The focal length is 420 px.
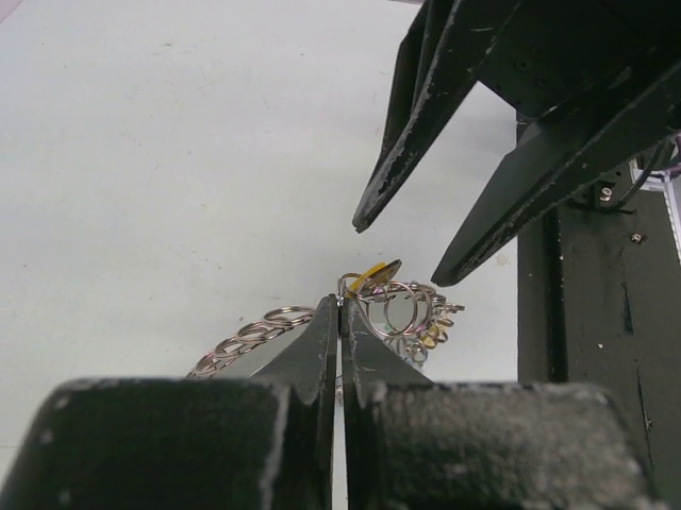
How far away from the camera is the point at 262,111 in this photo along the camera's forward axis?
1.648 feet

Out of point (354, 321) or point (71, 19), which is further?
point (71, 19)

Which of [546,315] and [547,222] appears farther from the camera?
[547,222]

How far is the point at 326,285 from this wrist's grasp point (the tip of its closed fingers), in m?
0.25

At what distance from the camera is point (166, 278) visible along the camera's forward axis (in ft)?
1.29

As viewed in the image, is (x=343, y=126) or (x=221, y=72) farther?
(x=221, y=72)

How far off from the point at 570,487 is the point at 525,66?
0.492 ft

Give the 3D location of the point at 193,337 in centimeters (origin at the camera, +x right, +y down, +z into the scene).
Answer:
(-13.4, 7.0, 36.7)

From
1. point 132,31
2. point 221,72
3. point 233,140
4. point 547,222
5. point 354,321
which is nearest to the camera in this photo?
point 354,321

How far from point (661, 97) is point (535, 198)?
0.123 ft

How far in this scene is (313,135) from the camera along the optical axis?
1.591ft

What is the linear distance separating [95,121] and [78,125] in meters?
0.02

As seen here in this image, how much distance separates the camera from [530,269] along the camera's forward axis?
0.41m

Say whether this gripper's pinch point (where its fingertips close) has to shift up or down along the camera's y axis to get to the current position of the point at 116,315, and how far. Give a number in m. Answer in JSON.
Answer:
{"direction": "down", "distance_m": 0.034}

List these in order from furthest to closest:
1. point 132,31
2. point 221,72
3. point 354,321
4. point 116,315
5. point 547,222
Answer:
point 132,31 > point 221,72 > point 547,222 > point 116,315 > point 354,321

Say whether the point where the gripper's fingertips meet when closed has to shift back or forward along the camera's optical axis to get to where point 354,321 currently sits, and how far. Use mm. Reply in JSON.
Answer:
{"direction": "back", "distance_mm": 30}

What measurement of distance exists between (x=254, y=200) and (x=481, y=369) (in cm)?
27.7

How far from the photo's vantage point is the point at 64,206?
16.93 inches

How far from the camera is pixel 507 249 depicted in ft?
1.37

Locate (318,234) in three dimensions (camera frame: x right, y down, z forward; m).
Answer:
(-0.026, -0.024, 0.421)

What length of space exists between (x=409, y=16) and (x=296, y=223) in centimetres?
38.8

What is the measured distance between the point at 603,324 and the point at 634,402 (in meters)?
0.07

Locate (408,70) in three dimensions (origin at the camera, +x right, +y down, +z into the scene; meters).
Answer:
(0.024, -0.071, 0.156)

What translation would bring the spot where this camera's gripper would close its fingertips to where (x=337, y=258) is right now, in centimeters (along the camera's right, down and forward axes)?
(-0.4, -1.7, 25.8)

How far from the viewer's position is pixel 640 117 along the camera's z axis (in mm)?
107

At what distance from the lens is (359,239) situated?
0.42m

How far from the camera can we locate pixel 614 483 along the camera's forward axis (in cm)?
3.0
